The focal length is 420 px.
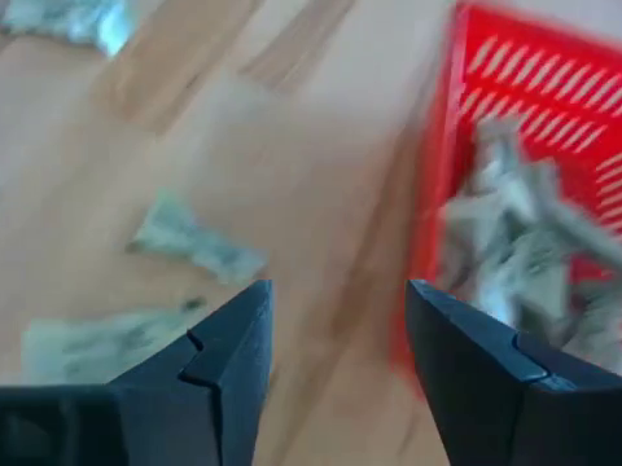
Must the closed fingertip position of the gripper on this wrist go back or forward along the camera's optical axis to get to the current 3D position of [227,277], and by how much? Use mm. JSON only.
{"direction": "forward", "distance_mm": 47}

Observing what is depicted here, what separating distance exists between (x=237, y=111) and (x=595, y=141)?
173 millimetres

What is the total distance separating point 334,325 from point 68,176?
4.93 inches

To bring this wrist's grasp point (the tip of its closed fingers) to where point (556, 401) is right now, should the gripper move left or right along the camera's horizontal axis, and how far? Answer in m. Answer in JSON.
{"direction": "right", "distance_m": 0.022}

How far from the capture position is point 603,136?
202 mm

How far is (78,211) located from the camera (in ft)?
0.553

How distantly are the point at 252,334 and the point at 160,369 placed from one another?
0.018 metres

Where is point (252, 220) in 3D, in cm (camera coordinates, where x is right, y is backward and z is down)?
(-2.5, -17.9, -0.5)

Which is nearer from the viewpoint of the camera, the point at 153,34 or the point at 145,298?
the point at 145,298

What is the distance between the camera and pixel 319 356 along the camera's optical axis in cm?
16.3

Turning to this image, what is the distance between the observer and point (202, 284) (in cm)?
16.6

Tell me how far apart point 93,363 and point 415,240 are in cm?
13.4

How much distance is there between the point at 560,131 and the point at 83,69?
22.8cm

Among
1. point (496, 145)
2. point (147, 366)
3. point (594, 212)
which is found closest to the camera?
point (147, 366)

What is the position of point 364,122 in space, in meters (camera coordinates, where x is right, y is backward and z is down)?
(0.026, -0.206, -0.054)

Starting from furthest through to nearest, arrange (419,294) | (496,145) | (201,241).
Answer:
(496,145) > (201,241) > (419,294)

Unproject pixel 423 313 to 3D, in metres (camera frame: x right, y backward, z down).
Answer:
(0.025, -0.094, 0.018)

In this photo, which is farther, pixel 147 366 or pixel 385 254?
pixel 385 254

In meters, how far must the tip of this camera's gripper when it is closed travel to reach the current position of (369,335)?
0.065

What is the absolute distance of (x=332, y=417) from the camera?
15.6 cm

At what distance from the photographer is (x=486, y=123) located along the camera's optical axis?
0.656 ft

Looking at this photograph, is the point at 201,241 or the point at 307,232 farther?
the point at 307,232

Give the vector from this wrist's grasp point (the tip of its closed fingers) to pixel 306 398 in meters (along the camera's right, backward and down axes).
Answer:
(-0.011, -0.047, 0.043)

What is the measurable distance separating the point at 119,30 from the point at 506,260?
7.92 inches

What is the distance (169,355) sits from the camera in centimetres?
6.5

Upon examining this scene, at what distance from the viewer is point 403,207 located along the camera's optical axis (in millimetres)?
192

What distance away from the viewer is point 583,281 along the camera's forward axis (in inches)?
6.71
